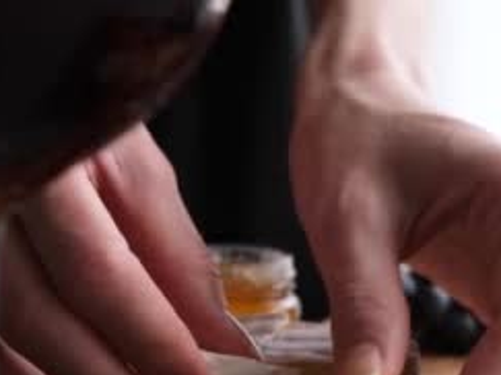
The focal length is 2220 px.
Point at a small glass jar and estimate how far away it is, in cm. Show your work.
Location: (258, 283)
Opposite edges: (219, 246), (293, 320)
Apparent span = sqrt((293 - 219)^2 + (320 - 246)^2) = 105 px
Physical span ≈ 4.9 cm
Distance from the camera = focal length * physical span / apparent span = 2220 * 4.9 / 105 = 103.6 cm
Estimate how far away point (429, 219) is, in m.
0.831
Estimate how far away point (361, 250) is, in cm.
78.7
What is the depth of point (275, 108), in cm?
122.0
